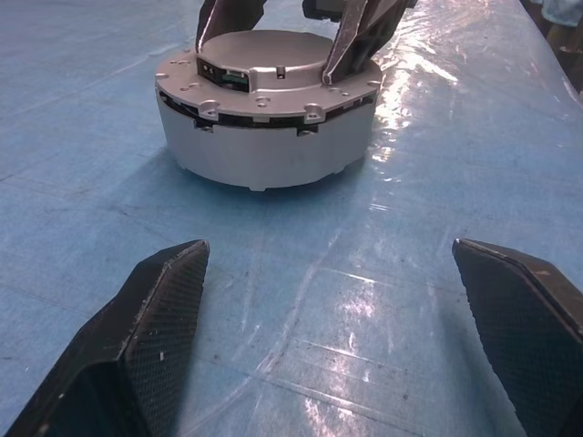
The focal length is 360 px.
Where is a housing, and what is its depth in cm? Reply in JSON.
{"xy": [265, 147], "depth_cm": 12.3}
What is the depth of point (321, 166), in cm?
13.4
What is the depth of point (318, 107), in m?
0.12
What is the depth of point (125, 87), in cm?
22.8
